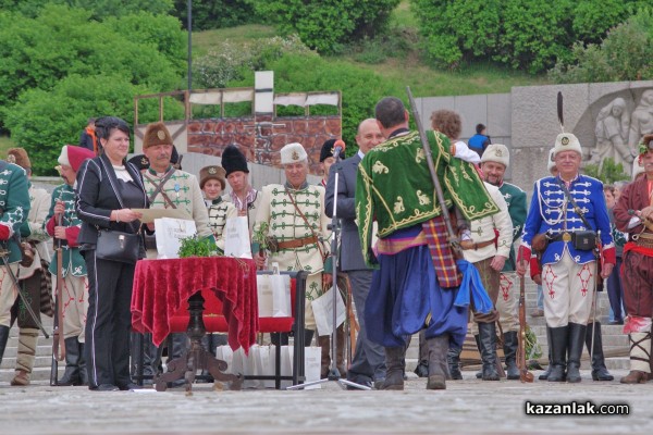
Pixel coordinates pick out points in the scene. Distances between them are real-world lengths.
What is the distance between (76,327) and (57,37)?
38.8 metres

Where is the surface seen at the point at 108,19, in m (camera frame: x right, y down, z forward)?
(-8.04, -7.31, 59.81)

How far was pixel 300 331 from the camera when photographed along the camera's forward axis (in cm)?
1227

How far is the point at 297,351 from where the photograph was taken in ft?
40.3

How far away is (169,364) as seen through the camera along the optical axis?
11.3m

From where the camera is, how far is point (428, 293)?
10.4 meters

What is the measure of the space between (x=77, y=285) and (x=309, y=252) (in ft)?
6.77

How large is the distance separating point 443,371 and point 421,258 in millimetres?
743

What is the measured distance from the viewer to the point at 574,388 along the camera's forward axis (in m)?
11.3

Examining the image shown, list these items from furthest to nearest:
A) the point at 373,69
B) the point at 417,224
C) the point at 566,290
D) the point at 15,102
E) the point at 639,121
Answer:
the point at 373,69 > the point at 15,102 > the point at 639,121 > the point at 566,290 > the point at 417,224

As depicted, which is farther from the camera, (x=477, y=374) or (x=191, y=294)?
(x=477, y=374)

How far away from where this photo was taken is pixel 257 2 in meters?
73.6

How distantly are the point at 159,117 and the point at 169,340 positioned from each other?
29905 mm

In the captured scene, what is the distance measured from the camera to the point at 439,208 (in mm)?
10477

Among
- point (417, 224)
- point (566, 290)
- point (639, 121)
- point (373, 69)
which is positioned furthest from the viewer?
point (373, 69)

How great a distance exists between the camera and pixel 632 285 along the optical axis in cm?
1361

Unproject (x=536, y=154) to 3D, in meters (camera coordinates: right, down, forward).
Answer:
(4.49, -1.34, 34.78)

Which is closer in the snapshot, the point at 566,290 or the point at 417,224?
the point at 417,224

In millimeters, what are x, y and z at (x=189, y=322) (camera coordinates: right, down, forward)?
(-949, 729, 11281)

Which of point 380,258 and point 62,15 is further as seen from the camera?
point 62,15

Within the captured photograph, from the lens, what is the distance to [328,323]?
509 inches

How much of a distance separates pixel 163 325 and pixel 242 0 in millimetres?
68312

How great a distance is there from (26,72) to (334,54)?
22.7 meters
